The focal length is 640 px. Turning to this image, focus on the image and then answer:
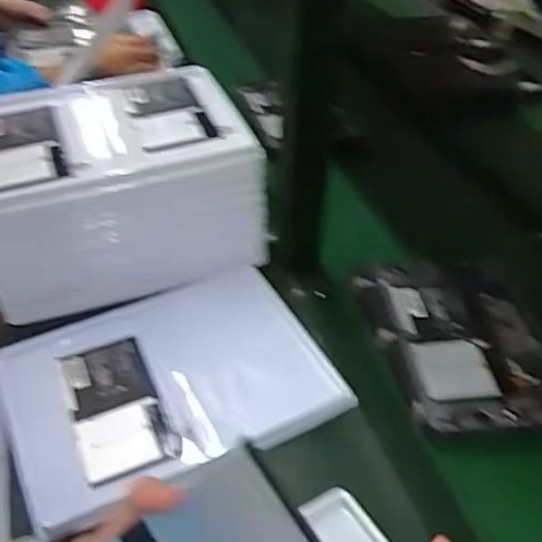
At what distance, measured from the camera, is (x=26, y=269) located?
2.387ft

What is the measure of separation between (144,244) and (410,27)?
117.4 cm

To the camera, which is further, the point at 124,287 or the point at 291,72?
the point at 291,72

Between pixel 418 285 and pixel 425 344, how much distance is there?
94 millimetres

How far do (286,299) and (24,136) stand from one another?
0.37m

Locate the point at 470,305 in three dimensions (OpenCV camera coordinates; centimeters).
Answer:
(23.2, 4.1, 74.7)

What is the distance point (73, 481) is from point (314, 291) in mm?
361

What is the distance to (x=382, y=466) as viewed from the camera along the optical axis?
0.61 meters

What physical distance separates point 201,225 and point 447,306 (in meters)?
0.31

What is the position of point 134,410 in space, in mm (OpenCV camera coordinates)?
(-142, 145, 661)

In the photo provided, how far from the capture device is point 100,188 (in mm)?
699

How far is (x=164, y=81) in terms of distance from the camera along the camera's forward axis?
86.5 centimetres

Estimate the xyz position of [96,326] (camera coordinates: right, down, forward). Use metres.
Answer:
(-0.210, 0.067, 0.768)

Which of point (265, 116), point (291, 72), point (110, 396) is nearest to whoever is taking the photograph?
point (110, 396)

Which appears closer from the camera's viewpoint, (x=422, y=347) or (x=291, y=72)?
(x=422, y=347)

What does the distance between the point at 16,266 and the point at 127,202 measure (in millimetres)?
146

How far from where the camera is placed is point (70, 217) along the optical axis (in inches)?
27.77

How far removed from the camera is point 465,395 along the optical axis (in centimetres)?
65.3

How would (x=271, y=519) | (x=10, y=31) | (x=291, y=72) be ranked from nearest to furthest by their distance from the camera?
(x=271, y=519) → (x=10, y=31) → (x=291, y=72)

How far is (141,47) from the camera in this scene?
112.7 cm

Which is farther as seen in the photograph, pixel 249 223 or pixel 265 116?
pixel 265 116

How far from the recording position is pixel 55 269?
740mm

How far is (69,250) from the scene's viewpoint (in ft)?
2.40
